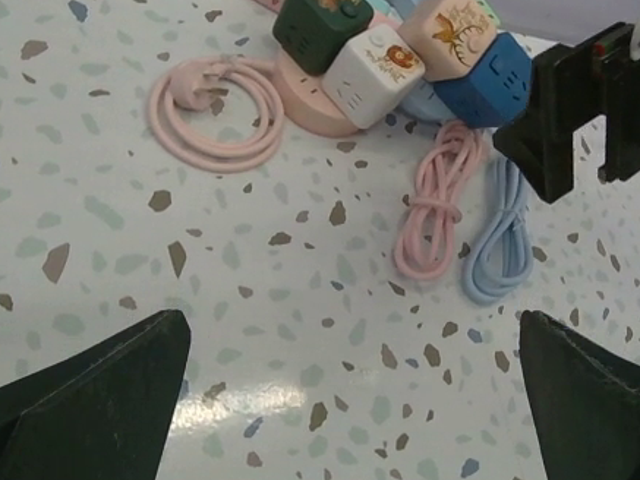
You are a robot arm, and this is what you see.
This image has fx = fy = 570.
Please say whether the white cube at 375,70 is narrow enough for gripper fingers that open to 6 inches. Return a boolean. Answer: true
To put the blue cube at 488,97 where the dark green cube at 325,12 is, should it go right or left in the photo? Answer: left
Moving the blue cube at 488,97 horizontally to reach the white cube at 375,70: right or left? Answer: left
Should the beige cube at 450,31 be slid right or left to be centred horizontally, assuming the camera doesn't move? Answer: left
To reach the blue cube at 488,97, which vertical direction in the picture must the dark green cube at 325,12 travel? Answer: down
